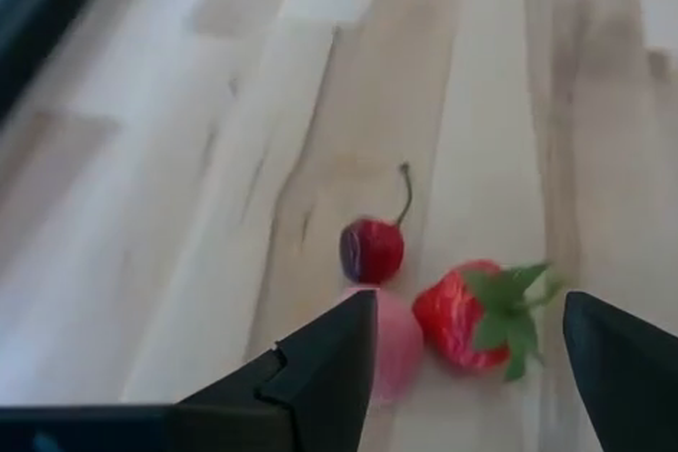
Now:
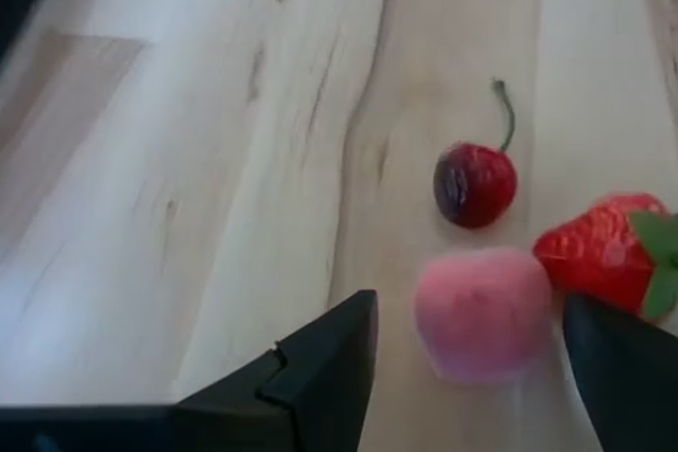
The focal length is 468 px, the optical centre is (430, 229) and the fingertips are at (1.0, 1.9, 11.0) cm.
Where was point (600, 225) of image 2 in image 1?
[449, 287]
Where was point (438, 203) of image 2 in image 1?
[342, 265]
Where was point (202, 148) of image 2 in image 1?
[159, 211]
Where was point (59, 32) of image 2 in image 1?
[48, 108]
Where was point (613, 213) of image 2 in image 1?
[457, 278]
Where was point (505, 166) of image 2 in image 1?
[396, 237]
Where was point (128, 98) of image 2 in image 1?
[101, 167]
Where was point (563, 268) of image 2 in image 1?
[428, 320]
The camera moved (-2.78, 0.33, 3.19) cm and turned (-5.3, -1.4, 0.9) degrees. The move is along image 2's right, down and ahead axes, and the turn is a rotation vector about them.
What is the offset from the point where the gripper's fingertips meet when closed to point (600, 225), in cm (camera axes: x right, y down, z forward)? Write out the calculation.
Match in image 1: (449, 287)
Lens distortion: small
Without the rotation = (449, 287) rotated by (5.3, 1.4, -0.9) degrees = (461, 243)
Shift in x = 461 - 600 = -139 px
Pixels from centre = 461 - 430 = 31 px
Depth = (focal length * move right - pixels from centre * move ahead) / shift = (468 * (-2.78) - 31 * 3.19) / (-139) = (-1301.04 - 98.89) / (-139) = -1399.93 / (-139) = 10.1 cm
Right of the camera = (x - centre x) * depth / focal length = (600 - 430) * 10.1 / 468 = 3.7 cm
Down from the camera = (y - centre y) * depth / focal length = (225 - 229) * 10.1 / 468 = -0.1 cm
From the fingertips = (right, down, depth) - fingertips = (3.7, -0.1, 10.1) - (1.0, 1.9, 11.0) = (2.7, -2.0, -0.9) cm
Between the fingers? no
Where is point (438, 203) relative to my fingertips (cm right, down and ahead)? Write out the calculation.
Match in image 1: (342, 265)
Lens distortion: small
Without the rotation = (342, 265) rotated by (5.3, 1.4, -0.9) degrees = (354, 223)
Shift in x = 354 - 438 = -84 px
Pixels from centre = 354 - 430 = -76 px
Depth = (focal length * move right - pixels from centre * move ahead) / shift = (468 * (-2.78) - (-76) * 3.19) / (-84) = (-1301.04 - (-242.44)) / (-84) = -1058.6 / (-84) = 12.6 cm
Right of the camera = (x - centre x) * depth / focal length = (438 - 430) * 12.6 / 468 = 0.2 cm
Down from the camera = (y - centre y) * depth / focal length = (203 - 229) * 12.6 / 468 = -0.7 cm
From the fingertips = (right, down, depth) - fingertips = (0.2, -0.7, 12.6) - (1.0, 1.9, 11.0) = (-0.8, -2.6, 1.6) cm
Between the fingers? no
